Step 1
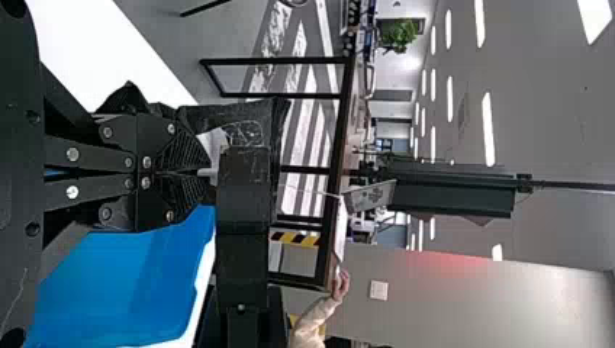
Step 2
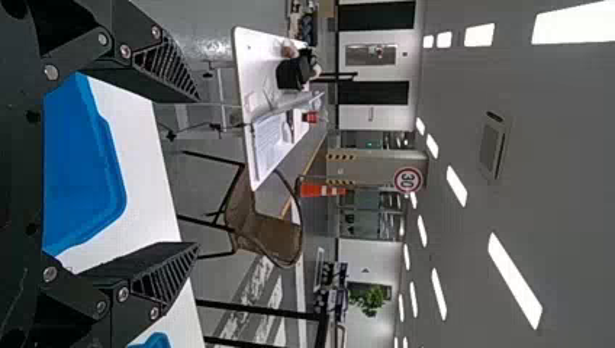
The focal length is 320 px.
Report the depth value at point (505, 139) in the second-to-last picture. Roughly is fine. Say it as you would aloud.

four hundred twelve centimetres

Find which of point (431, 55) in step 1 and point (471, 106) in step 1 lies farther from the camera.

point (431, 55) in step 1

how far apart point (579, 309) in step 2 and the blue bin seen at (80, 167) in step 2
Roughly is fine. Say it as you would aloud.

three hundred twenty-six centimetres

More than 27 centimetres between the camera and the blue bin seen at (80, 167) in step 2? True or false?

true

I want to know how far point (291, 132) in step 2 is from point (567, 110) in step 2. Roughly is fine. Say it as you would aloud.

two hundred forty-five centimetres

